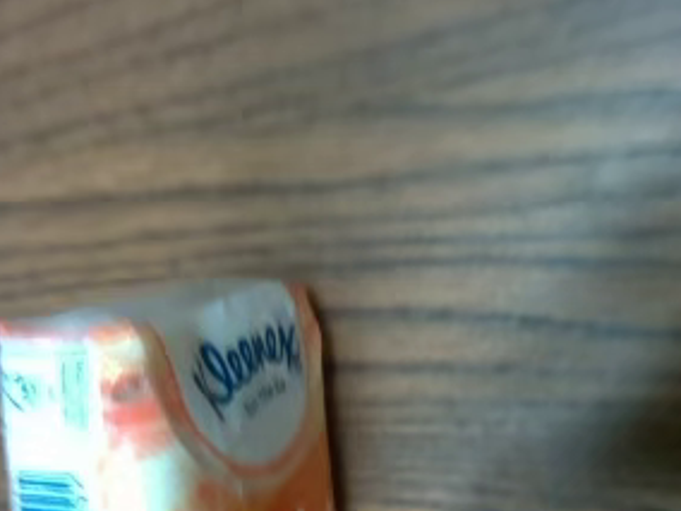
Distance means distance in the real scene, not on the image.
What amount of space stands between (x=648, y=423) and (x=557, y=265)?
2.9 centimetres

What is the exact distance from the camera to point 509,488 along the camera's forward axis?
126mm

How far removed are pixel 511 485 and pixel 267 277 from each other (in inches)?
2.27

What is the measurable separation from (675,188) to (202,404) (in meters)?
0.077

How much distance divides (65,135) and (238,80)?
0.042 metres

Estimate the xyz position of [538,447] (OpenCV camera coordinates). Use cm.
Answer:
(3.3, 3.2, 12.5)

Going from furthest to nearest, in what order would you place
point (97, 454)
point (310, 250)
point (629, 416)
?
point (310, 250) > point (629, 416) > point (97, 454)

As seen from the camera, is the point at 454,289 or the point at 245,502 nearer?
the point at 245,502

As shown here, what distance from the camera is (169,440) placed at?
0.097 m

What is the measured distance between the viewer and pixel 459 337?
0.428 feet

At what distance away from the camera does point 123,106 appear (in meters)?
0.159

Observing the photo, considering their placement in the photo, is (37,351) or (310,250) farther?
(310,250)

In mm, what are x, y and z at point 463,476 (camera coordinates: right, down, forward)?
(21, 38, 130)

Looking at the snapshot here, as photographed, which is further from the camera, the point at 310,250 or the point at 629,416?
the point at 310,250

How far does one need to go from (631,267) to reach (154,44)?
0.324 ft

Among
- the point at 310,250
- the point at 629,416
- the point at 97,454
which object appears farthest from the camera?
the point at 310,250

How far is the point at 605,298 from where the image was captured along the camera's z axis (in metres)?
0.121

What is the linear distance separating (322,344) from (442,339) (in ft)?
0.074

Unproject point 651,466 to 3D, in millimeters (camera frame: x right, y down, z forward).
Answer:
(49, 33, 117)

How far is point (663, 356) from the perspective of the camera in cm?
11.7

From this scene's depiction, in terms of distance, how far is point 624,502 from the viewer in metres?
0.119

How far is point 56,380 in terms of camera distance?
0.096 m

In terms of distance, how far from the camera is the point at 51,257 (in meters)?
0.167
